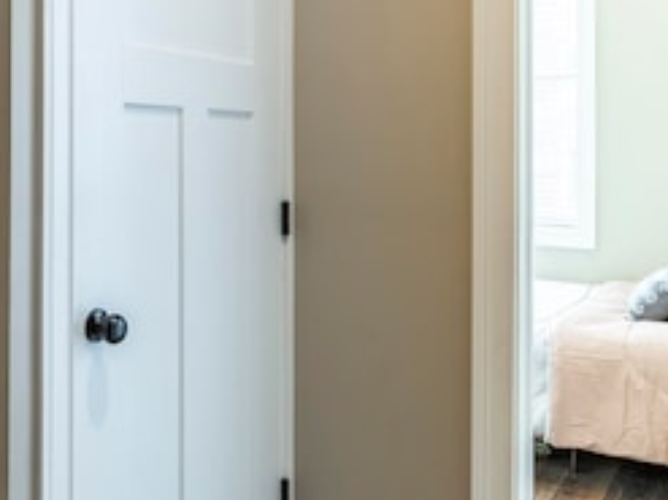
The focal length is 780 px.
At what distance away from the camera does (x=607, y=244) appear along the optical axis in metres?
4.91

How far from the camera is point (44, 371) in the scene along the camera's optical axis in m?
1.33

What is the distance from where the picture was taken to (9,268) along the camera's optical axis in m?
1.25

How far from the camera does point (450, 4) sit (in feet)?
6.13

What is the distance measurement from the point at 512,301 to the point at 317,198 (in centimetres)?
52

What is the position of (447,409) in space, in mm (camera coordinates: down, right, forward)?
(357, 237, 1988)

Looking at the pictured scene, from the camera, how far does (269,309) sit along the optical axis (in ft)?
6.80

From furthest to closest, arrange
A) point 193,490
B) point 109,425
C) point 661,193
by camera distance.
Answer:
point 661,193 → point 193,490 → point 109,425

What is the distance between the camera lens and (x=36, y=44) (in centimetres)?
124

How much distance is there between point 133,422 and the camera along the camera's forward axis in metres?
1.61

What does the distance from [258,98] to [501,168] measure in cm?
58

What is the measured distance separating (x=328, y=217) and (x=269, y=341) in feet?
1.17

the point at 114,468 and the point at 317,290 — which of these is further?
the point at 317,290

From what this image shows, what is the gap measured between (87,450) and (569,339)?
2440 mm

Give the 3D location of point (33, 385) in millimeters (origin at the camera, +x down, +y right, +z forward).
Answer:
(240, -525, 1325)

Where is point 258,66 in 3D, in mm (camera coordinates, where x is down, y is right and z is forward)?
(-461, -192, 1932)

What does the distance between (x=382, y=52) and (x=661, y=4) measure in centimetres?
320

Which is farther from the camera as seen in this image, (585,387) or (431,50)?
(585,387)

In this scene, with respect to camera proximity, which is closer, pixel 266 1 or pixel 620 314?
pixel 266 1

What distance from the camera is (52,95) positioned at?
4.22ft

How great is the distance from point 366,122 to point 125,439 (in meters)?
0.96

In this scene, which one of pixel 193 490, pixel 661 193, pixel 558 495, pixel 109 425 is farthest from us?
pixel 661 193

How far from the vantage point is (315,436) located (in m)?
2.17
